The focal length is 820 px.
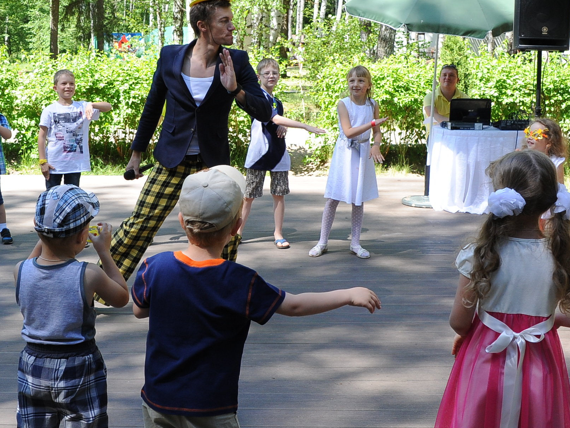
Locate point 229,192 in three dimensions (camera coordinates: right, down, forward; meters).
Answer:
(-0.18, -0.07, 2.64)

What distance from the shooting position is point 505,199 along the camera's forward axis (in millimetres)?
2747

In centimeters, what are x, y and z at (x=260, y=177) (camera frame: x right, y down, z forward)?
(-24, -35, 793)

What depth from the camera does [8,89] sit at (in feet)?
39.1

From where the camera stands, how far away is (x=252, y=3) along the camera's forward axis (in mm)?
13820

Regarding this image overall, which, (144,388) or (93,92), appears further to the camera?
(93,92)

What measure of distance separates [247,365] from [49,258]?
7.38 ft

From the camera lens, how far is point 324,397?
443 cm

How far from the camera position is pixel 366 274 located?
273 inches

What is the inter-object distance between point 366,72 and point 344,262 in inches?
67.8

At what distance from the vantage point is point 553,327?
115 inches

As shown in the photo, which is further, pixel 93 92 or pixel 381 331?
pixel 93 92

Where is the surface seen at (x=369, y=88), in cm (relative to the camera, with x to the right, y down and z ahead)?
(75, -114, 759)

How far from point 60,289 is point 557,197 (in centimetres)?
178

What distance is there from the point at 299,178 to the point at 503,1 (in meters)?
3.55

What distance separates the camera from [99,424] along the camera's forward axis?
2.81 meters

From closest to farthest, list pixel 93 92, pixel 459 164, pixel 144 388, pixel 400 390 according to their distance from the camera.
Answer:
1. pixel 144 388
2. pixel 400 390
3. pixel 459 164
4. pixel 93 92

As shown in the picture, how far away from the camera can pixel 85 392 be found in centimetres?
277

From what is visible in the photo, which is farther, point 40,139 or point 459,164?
point 459,164

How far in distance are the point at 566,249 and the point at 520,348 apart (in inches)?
14.1

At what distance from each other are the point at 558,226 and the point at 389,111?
953cm

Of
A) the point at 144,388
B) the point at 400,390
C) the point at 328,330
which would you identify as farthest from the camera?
the point at 328,330

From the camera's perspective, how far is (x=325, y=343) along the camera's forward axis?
17.4 feet
